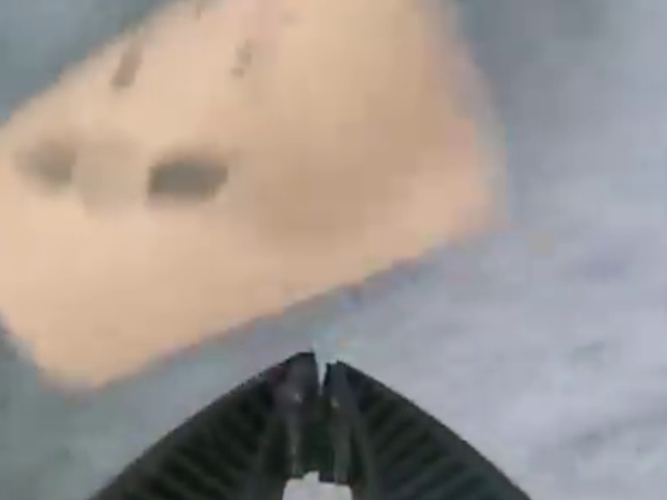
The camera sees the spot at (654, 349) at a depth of 22.9 cm.
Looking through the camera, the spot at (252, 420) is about 11.6 cm away.
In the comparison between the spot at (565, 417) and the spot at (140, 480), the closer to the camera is the spot at (140, 480).
